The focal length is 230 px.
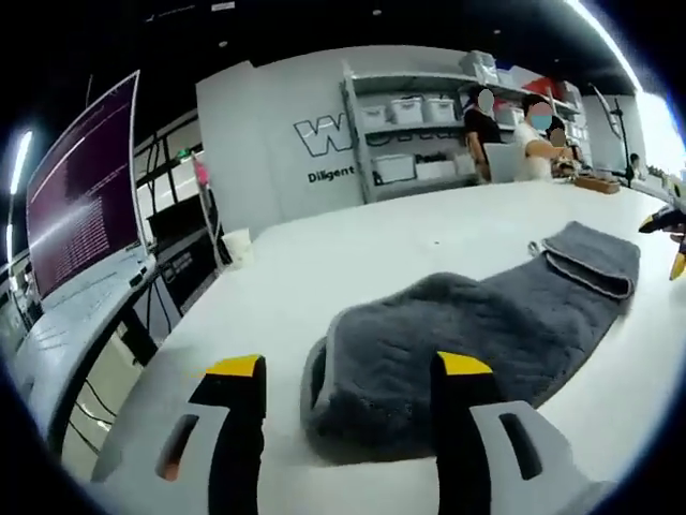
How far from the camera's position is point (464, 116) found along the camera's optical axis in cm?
159.5

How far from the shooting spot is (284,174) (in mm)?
2405

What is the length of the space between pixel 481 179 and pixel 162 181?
4257 mm

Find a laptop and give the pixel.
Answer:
(80,210)

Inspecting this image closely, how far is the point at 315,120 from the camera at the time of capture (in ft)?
7.47

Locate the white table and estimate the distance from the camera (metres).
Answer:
(451, 230), 0.458 metres

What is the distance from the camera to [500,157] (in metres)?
1.35

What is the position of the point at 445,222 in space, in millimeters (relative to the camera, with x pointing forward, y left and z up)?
(522, -242, 85)

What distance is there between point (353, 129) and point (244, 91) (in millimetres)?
1415

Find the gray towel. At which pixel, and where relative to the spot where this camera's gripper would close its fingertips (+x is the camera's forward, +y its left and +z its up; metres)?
(472, 332), offset (0.051, -0.115, -0.017)

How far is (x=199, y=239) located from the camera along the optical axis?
80.99 inches

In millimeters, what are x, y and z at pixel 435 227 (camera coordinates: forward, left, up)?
(494, -203, 67)

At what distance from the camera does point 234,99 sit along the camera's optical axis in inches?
76.86

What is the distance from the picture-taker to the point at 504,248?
0.32 meters

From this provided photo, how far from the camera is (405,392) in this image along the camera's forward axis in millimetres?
138

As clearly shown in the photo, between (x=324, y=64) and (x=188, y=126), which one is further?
(x=188, y=126)

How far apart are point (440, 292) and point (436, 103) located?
2304 millimetres

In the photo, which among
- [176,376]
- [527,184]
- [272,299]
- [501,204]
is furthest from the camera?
[527,184]

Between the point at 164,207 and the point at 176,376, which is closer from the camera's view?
the point at 176,376

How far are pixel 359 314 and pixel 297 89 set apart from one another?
2820mm
